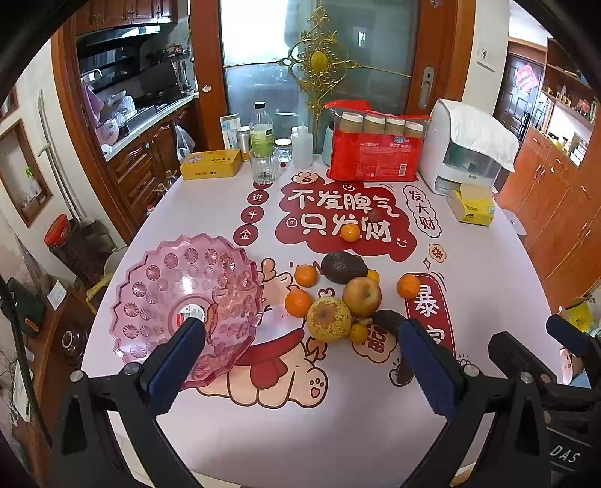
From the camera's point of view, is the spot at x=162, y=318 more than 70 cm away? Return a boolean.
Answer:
False
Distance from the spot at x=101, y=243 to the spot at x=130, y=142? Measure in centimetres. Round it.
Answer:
~69 cm.
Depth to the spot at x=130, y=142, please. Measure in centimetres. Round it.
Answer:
~107 cm.
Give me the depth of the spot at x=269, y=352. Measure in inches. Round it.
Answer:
~13 in.
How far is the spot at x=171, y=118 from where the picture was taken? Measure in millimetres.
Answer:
~1448 mm.
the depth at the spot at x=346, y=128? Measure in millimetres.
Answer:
~520 mm.
